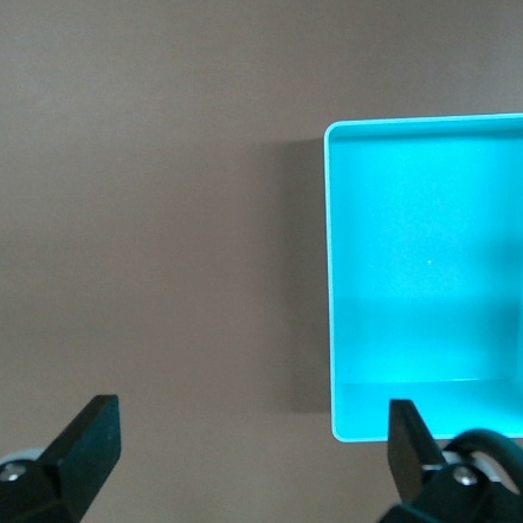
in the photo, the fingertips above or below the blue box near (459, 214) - below
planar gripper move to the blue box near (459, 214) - 21 cm right; 5 cm up
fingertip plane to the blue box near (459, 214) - 36 cm
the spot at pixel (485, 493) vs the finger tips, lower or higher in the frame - lower
